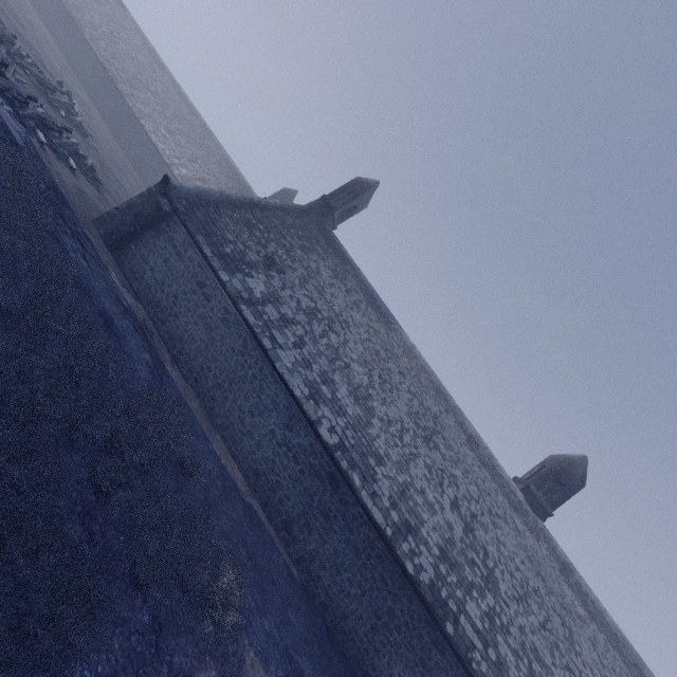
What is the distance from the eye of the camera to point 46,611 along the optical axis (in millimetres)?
3570

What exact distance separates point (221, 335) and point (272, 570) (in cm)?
740

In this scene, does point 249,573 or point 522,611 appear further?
point 522,611

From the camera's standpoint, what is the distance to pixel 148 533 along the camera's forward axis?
5.36 meters

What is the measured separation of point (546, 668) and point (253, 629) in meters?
11.8

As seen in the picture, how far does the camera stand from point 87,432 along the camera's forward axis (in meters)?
5.56

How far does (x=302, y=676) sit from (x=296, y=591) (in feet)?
7.53

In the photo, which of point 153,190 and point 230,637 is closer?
point 230,637

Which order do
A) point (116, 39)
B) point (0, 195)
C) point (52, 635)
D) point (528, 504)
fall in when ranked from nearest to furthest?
point (52, 635), point (0, 195), point (528, 504), point (116, 39)

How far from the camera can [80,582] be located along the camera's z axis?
12.5 ft

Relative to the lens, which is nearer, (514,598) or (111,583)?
(111,583)

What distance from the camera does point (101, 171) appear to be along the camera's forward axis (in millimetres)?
18812

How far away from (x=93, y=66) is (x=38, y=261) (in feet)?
137

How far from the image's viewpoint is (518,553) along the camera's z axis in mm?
14547

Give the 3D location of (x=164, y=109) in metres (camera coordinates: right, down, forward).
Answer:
(-18.68, -24.59, 36.34)

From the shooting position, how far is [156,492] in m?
6.04

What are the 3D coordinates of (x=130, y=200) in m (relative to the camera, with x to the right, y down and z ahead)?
(-7.84, -5.21, 12.77)

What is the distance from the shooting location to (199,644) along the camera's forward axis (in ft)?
17.6

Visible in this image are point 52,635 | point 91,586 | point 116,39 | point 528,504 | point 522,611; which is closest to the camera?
point 52,635

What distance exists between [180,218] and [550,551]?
72.5 ft

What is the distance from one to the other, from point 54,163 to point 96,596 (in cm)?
1513

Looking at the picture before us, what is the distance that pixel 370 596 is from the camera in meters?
10.4

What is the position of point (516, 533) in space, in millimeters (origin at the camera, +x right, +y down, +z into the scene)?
(8055, 8820, 15297)
